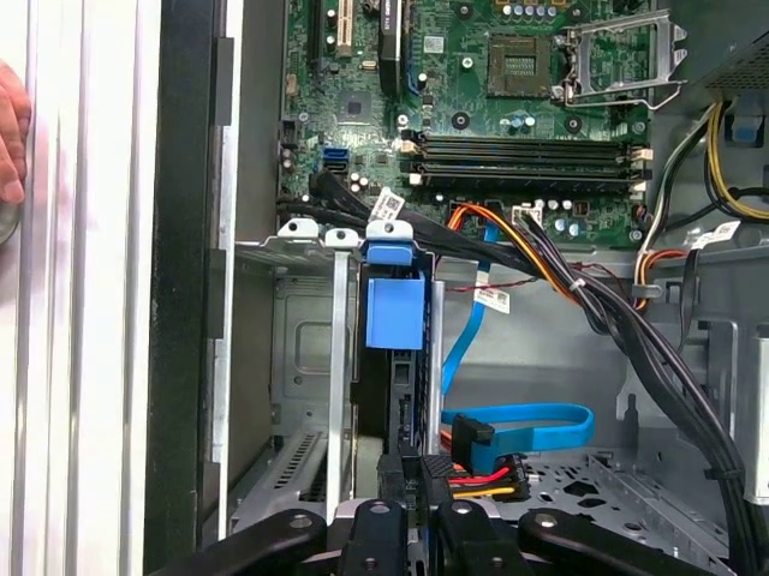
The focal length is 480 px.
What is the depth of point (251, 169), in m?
0.25
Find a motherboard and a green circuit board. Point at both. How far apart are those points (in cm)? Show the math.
Motherboard: at (436, 102), depth ~ 31.9 cm
Green circuit board: at (338, 107), depth ~ 32.0 cm
Offset in the image plane ~ 6.6 cm
Depth offset = 32.0 - 31.9 = 0.1 cm
Distance = sqrt(offset in the image plane**2 + depth offset**2) = sqrt(6.6**2 + 0.1**2) = 6.6 cm
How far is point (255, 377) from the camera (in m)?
0.28
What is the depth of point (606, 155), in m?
0.31
